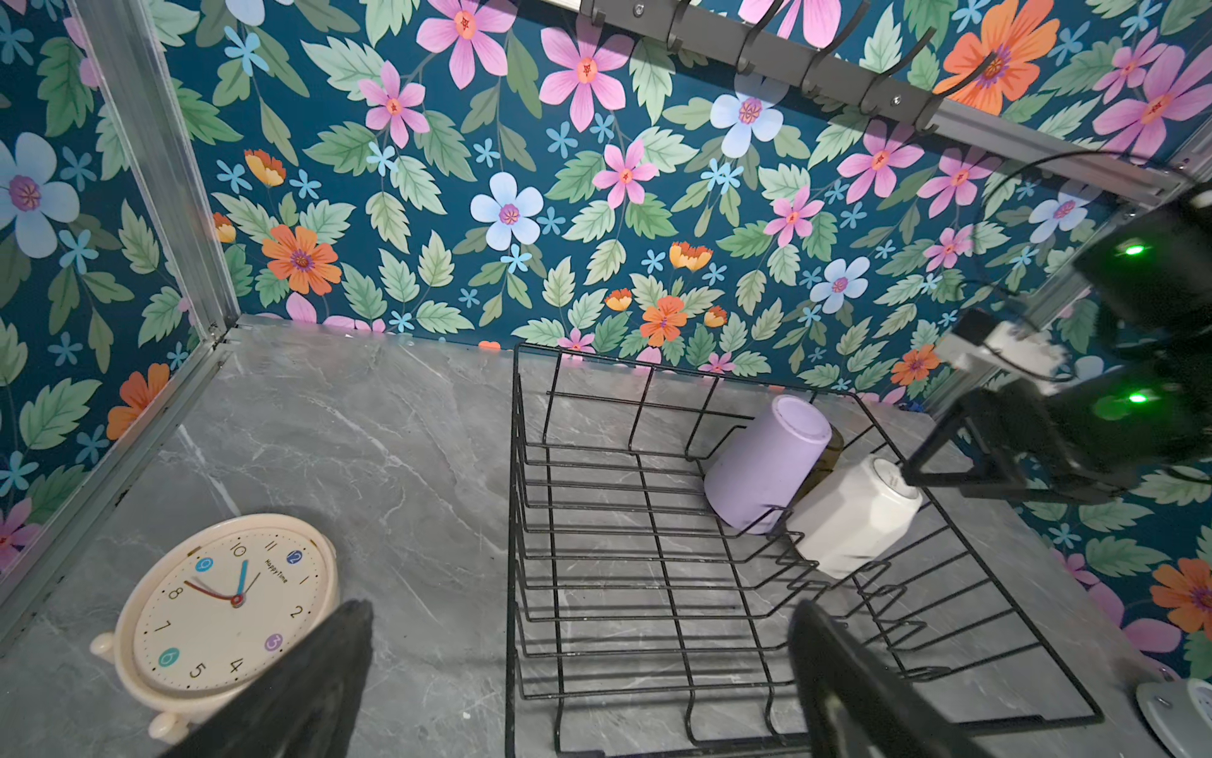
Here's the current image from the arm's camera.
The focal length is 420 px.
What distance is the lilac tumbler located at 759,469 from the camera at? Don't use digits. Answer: forty-three centimetres
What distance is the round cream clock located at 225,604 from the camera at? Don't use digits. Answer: thirty centimetres
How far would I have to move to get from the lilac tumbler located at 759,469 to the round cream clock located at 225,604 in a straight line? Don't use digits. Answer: forty-six centimetres
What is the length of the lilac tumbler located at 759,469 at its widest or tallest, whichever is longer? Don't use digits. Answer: fifteen centimetres
